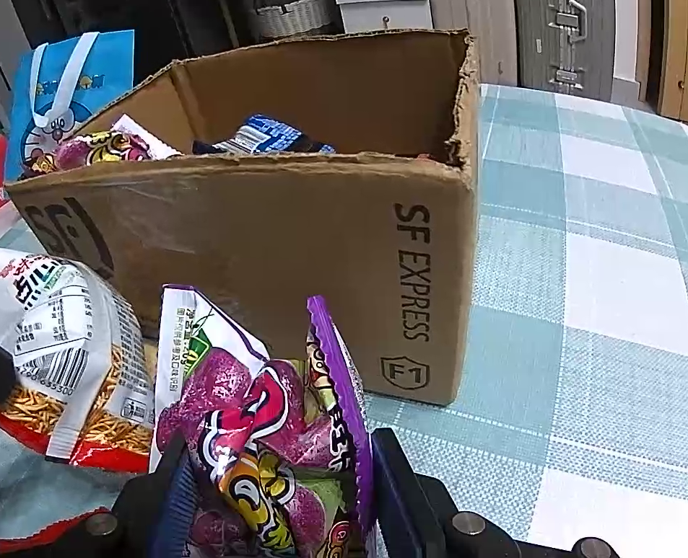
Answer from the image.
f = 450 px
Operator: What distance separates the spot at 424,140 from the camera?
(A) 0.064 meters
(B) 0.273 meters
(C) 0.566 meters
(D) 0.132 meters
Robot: (B)
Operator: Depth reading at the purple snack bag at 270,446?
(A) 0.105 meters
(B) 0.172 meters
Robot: (A)
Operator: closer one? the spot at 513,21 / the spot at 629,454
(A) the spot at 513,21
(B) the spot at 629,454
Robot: (B)
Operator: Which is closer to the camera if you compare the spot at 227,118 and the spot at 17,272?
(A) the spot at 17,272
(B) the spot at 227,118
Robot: (A)
